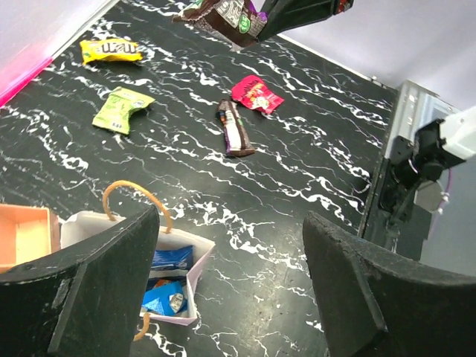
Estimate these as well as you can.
Q1. Can you confirm the blue packet seen at (x=166, y=300) lies to the right of the end effector?
A1. No.

Q2. How far past the fingertips, in the pointing direction, is the blue packet seen at (x=166, y=300)?
A2. 36 millimetres.

